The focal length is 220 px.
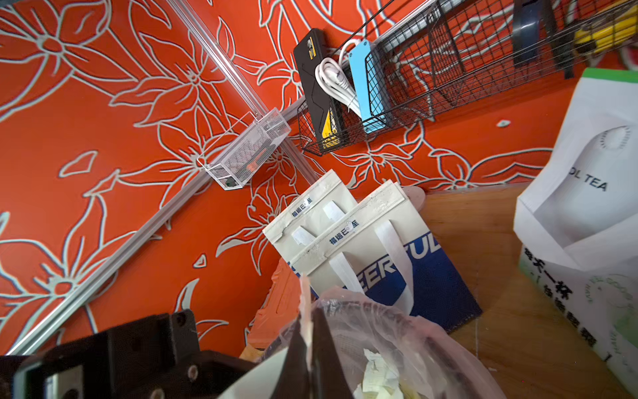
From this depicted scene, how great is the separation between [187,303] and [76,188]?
0.384m

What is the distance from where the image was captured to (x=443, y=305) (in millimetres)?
351

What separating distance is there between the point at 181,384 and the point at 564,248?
1.053 ft

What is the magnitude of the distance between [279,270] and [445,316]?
506 mm

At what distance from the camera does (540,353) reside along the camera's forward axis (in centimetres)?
30.0

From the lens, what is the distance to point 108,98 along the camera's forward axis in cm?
57.6

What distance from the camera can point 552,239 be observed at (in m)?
0.220

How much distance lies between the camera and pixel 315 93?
1.761 ft

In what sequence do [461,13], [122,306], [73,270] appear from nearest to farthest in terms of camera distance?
[461,13] < [73,270] < [122,306]

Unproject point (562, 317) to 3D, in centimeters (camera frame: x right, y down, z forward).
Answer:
(34.8, 15.9, 31.0)

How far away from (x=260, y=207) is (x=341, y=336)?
62.9 cm

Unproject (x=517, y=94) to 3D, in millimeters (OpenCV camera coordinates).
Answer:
(378, -171, 410)

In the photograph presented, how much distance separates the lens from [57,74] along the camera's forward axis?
520mm

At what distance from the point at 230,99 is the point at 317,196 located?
528 mm

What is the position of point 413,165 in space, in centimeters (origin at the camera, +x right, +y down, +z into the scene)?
(28.9, -7.8, 63.8)

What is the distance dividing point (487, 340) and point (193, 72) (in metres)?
0.938

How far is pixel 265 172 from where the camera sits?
0.837 metres

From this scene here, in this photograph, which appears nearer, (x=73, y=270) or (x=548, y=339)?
(x=548, y=339)

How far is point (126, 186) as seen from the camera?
58.5 centimetres

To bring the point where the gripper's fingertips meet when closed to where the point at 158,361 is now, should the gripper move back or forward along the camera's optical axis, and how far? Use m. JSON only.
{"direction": "forward", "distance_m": 0.027}

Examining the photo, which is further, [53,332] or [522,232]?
[53,332]

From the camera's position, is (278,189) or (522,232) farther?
(278,189)

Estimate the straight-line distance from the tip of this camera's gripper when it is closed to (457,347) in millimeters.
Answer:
115

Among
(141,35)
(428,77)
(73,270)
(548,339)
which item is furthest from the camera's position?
(141,35)

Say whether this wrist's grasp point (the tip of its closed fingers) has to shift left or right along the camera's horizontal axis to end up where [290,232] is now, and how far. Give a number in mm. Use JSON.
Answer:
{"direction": "left", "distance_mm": 47}

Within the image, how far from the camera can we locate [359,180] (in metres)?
0.810

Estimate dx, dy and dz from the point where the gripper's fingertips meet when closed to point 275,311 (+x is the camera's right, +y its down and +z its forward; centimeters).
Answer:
(-10.3, 25.0, 52.3)
